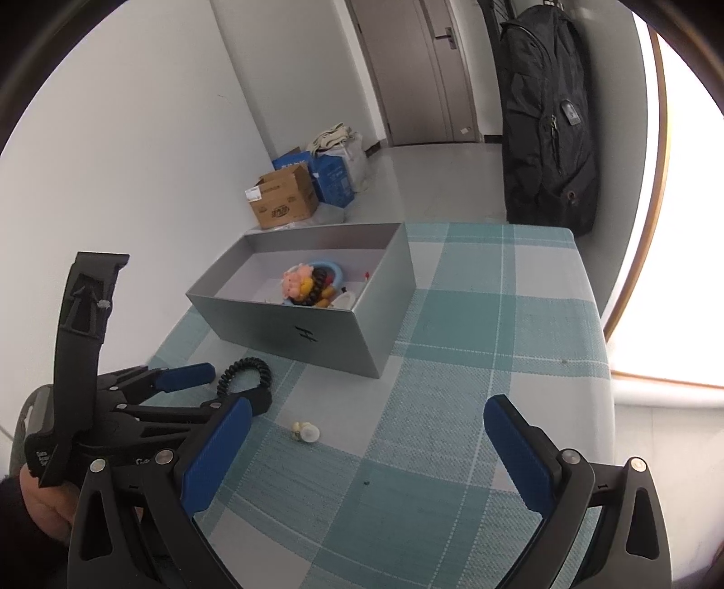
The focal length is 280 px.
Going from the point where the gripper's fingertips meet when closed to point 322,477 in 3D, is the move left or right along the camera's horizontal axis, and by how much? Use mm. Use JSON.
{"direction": "left", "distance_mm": 28}

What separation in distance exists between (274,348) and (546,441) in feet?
0.635

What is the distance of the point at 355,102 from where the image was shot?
179.7 centimetres

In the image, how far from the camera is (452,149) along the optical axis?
1873 millimetres

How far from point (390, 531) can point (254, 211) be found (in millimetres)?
1282

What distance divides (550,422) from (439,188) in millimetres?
1464

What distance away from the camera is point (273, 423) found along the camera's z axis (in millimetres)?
175

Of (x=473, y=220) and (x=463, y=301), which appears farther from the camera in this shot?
(x=473, y=220)

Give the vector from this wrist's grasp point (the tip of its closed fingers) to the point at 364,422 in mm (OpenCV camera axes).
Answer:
(-4, 29, 34)

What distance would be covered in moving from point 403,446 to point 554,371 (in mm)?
105

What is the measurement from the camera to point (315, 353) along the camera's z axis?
0.188 m

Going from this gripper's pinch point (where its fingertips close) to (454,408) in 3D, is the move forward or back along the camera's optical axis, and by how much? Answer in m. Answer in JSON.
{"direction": "forward", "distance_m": 0.024}

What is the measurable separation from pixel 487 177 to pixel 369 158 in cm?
114.1

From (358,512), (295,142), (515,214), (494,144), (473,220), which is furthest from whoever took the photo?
(494,144)

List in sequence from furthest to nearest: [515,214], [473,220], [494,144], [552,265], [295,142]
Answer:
[494,144], [295,142], [473,220], [515,214], [552,265]

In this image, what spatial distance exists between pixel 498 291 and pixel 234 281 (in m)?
0.253

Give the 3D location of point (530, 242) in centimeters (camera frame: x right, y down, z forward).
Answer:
(16.1, -7.2, 23.9)

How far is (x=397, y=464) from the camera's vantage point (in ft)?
0.452

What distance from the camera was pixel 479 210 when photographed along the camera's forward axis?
1.112 meters

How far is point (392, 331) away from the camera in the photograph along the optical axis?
0.196 m

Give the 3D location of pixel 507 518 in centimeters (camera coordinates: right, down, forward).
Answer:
(6.9, 10.1, 9.9)

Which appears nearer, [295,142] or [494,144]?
[295,142]

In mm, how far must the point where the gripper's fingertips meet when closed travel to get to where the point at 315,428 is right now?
58

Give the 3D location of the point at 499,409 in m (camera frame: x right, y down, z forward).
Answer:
(0.047, 0.034, 0.090)

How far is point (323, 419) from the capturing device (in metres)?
0.170

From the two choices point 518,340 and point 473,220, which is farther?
point 473,220

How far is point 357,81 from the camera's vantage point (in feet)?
5.724
